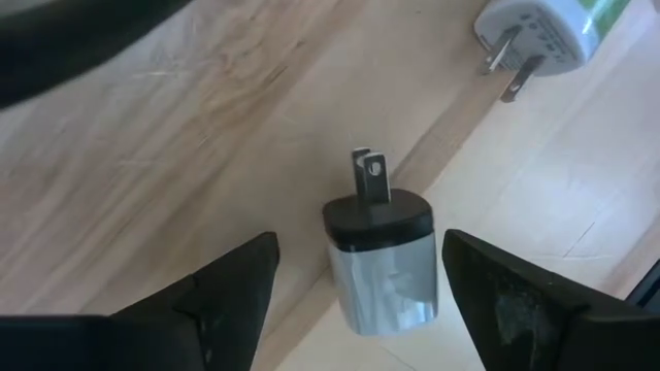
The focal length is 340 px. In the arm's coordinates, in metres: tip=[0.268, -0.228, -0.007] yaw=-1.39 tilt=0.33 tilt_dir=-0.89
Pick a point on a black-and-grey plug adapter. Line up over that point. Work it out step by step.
Black-and-grey plug adapter: pixel (380, 253)
Going straight down, the gripper lands at: (363, 247)
Gap right in the picture ≈ -0.004 m
Gap up in the picture ≈ 0.007 m
Picture right, in the arm's axes = (cos(yaw), sin(yaw)) = (cos(-1.39), sin(-1.39)) = (0.180, -0.984)
Picture up, in the arm's axes = (-sin(yaw), cos(yaw)) = (0.984, 0.180)
Move = gap right × picture right + gap up × picture up = -0.004 × (0.180, -0.984) + 0.007 × (0.984, 0.180) = (0.006, 0.005) m
Goal = tip + move = (0.268, -0.228) + (0.006, 0.005) = (0.274, -0.223) m
Length of the move = √(0.006² + 0.005²) = 0.008 m
Lined up already (within 0.02 m)? 0.008 < 0.02, so yes
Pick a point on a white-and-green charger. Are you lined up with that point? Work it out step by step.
White-and-green charger: pixel (548, 30)
Going straight down, the gripper lands at: (363, 247)
Gap right in the picture ≈ 0.049 m
Gap up in the picture ≈ 0.066 m
Picture right, in the arm's axes = (cos(yaw), sin(yaw)) = (cos(-1.39), sin(-1.39)) = (0.180, -0.984)
Picture up, in the arm's axes = (-sin(yaw), cos(yaw)) = (0.984, 0.180)
Move = gap right × picture right + gap up × picture up = 0.049 × (0.180, -0.984) + 0.066 × (0.984, 0.180) = (0.074, -0.036) m
Goal = tip + move = (0.268, -0.228) + (0.074, -0.036) = (0.342, -0.264) m
Length of the move = √(0.074² + (-0.036)²) = 0.082 m
Lined up (within 0.02 m)? 0.082 ≥ 0.02, so no
